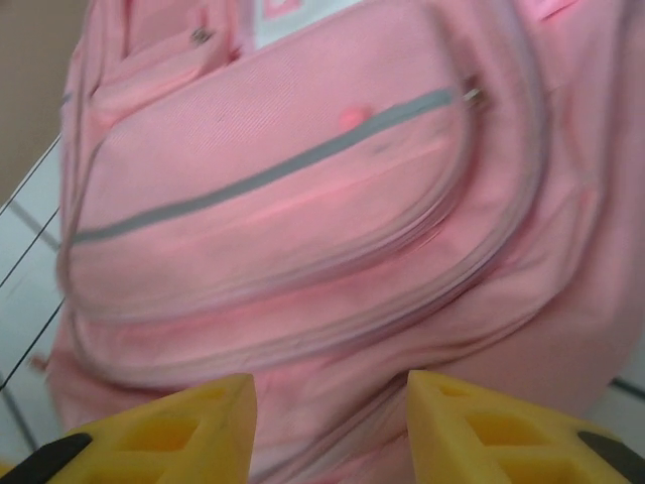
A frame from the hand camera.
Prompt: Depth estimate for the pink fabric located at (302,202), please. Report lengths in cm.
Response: Somewhere near 16.7 cm.

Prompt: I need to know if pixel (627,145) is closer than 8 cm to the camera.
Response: no

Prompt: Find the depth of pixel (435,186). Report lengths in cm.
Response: Around 14.4 cm.

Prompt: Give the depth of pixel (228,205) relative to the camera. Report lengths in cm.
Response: 18.8 cm or so.

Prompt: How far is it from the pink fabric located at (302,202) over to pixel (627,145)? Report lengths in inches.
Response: My estimate is 4.8 in.

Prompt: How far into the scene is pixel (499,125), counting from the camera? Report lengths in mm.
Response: It's roughly 156 mm from the lens.

